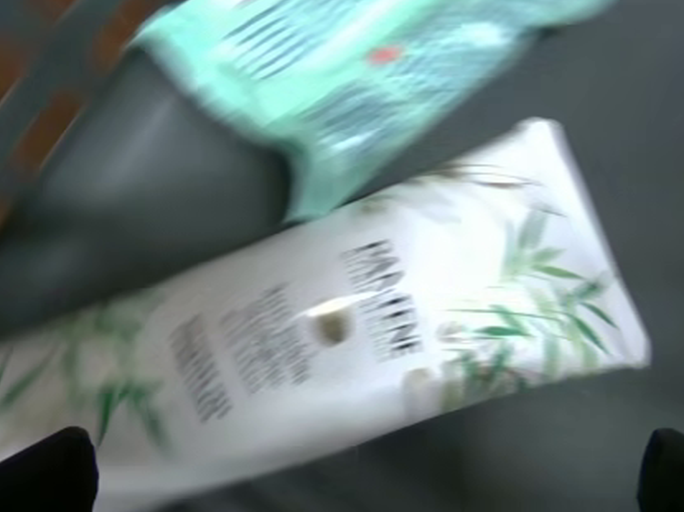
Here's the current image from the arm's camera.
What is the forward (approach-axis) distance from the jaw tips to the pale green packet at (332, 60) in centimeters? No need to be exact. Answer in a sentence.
Along the tool axis, the pale green packet at (332, 60) sits beyond the tool tip by 9cm.

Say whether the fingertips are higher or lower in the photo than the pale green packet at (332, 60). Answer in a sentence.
In the photo, the fingertips appear lower than the pale green packet at (332, 60).

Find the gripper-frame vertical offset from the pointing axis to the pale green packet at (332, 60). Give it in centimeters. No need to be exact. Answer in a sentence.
For the arm to point straight at the pale green packet at (332, 60), its up/down shift in the gripper's own frame is 6cm up.

